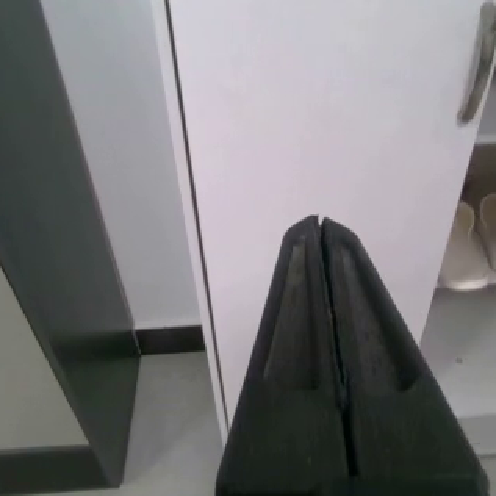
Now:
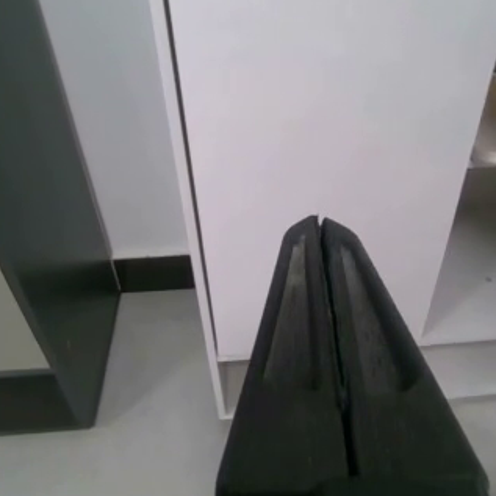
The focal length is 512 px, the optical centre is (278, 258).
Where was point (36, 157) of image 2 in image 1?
[79, 270]
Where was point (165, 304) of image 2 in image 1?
[179, 365]
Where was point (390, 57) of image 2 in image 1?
[368, 236]
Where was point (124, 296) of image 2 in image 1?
[143, 358]
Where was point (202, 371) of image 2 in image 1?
[213, 427]
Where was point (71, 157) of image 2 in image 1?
[103, 255]
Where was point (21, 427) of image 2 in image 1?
[60, 485]
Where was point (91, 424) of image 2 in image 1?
[119, 483]
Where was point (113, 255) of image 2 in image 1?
[134, 326]
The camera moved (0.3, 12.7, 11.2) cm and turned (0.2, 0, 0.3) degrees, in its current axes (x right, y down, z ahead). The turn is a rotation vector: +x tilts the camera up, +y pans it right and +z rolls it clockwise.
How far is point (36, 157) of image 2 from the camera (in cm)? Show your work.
Match in image 1: (79, 270)
Lens distortion: small
Corrected for the turn = (79, 270) rotated by (-0.2, 0, -0.3) degrees = (79, 273)
Disparity in y = 273 - 157 = 116 px
Pixels from centre = 273 - 258 = 15 px
Depth = (focal length * move down - pixels from centre * move ahead) / disparity = (512 * 12.7 - 15 * 11.2) / 116 = (6502.4 - 168) / 116 = 6334.4 / 116 = 54.6 cm
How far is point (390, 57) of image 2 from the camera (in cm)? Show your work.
Match in image 1: (368, 236)
Lens distortion: small
Corrected for the turn = (368, 236) rotated by (-0.2, 0, -0.3) degrees = (368, 237)
Disparity in y = 237 - 57 = 180 px
Pixels from centre = 237 - 258 = -21 px
Depth = (focal length * move down - pixels from centre * move ahead) / disparity = (512 * 12.7 - (-21) * 11.2) / 180 = (6502.4 - (-235.2)) / 180 = 6737.6 / 180 = 37.4 cm
